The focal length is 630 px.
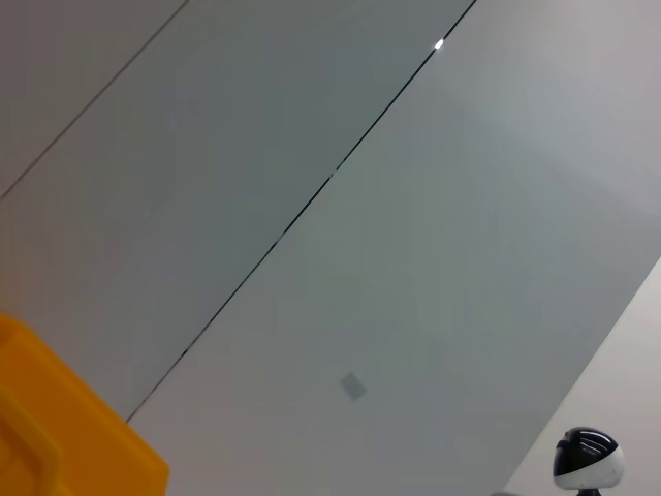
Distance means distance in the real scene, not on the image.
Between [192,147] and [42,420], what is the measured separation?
0.26 m

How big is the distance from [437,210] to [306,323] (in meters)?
0.22

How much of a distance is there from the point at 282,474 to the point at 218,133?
0.40 metres

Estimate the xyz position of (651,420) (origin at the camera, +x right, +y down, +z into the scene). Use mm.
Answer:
(1171, 606, 2268)

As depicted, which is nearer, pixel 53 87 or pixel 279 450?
pixel 53 87

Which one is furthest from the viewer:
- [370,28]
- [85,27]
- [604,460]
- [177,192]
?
[604,460]

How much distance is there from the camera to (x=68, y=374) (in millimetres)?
493

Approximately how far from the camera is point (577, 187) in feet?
2.60

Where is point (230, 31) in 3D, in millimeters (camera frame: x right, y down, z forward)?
(-76, -182, 524)

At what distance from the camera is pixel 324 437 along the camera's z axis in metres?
0.74

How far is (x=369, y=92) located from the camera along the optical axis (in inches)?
31.14

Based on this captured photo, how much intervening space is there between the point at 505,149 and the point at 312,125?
0.872ft

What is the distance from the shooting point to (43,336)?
55.8cm

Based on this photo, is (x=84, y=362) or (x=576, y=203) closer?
(x=84, y=362)

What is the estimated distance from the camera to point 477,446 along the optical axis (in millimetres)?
719

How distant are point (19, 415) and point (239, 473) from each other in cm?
43.5

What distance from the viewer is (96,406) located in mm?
477

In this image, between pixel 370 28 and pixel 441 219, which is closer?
pixel 370 28

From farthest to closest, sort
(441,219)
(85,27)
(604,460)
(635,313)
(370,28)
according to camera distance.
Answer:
(635,313)
(604,460)
(441,219)
(370,28)
(85,27)

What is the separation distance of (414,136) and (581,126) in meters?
0.21

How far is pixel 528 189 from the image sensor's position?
79.9 centimetres

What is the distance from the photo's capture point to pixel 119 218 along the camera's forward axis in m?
0.55

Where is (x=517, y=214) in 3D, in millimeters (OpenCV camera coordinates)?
(244, -45, 791)
